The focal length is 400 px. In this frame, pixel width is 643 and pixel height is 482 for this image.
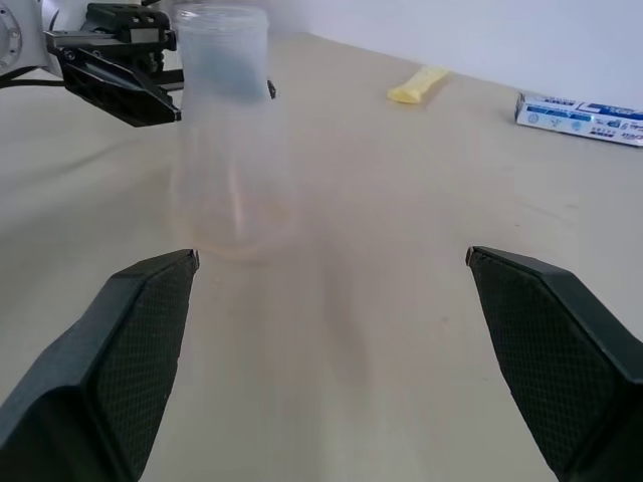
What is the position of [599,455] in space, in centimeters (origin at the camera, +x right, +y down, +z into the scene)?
(4.4, 3.4, 6.0)

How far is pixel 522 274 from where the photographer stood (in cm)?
7.9

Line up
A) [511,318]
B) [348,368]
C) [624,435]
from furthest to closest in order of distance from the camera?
[348,368] > [511,318] > [624,435]

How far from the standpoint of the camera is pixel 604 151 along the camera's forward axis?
0.46 metres

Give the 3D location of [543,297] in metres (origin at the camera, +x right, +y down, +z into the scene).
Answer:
(0.041, 0.011, 0.072)

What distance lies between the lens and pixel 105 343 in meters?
0.06

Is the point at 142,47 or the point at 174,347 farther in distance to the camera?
the point at 142,47

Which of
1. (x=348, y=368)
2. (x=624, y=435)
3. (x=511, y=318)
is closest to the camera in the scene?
(x=624, y=435)

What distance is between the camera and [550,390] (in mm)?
69

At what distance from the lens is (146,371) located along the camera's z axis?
0.229 feet

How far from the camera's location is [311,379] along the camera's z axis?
0.609 ft

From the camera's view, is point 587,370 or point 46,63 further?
point 46,63

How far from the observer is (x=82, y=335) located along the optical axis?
2.42 inches

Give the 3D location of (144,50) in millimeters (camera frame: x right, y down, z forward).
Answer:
(-114, -124, 261)

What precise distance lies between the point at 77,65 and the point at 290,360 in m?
0.21

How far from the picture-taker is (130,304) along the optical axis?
2.66 inches

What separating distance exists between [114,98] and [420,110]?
1.302ft

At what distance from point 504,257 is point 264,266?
17.8cm

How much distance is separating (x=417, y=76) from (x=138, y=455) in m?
0.65

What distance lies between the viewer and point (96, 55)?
231mm

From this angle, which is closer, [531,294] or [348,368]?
[531,294]

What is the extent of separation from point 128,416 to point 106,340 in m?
0.01

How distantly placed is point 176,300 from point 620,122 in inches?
22.40
